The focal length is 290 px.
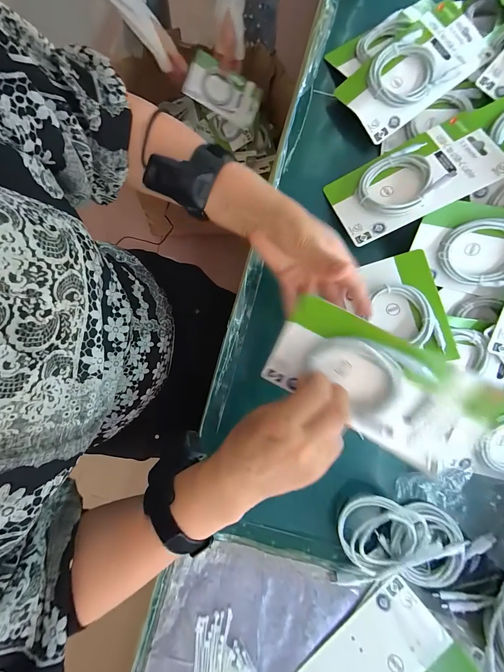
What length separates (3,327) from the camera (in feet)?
0.579

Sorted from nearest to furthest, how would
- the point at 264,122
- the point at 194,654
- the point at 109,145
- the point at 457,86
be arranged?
the point at 109,145
the point at 194,654
the point at 457,86
the point at 264,122

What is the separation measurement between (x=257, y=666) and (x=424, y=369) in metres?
0.374

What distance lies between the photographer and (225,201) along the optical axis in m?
0.275

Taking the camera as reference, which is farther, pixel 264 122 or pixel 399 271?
pixel 264 122

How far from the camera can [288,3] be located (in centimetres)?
120.4

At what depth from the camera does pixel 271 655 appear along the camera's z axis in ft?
1.199

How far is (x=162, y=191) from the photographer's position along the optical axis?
0.861 ft

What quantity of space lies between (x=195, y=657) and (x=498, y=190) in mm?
631

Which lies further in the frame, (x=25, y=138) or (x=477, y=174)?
(x=477, y=174)

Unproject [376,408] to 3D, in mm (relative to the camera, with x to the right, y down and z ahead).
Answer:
(107, 60, 281)

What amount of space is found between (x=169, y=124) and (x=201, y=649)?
0.562 m

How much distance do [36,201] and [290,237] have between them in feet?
0.657

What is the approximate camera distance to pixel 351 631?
380 mm

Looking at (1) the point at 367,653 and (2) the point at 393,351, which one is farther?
(1) the point at 367,653

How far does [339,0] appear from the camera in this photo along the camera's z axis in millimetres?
407

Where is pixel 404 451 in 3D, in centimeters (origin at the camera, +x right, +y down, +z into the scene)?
(13.8, 10.3, 30.2)

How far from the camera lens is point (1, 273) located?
0.540 ft

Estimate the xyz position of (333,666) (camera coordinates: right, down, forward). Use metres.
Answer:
(0.084, 0.360, 0.372)

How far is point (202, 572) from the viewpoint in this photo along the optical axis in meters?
0.356

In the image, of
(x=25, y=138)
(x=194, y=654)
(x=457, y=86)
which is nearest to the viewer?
(x=25, y=138)

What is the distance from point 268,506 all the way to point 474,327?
0.332 meters

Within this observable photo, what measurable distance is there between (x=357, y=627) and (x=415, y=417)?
0.277 m
